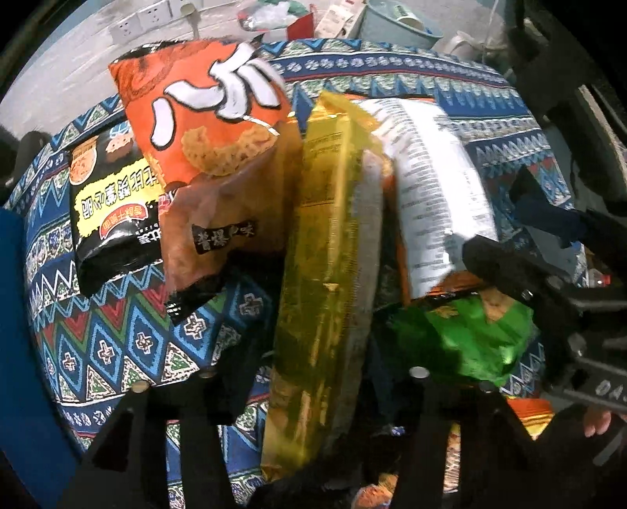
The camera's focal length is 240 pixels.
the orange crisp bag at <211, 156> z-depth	78 millimetres.
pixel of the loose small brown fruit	Not in view.
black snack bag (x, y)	<114, 207>
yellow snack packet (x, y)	<325, 250>
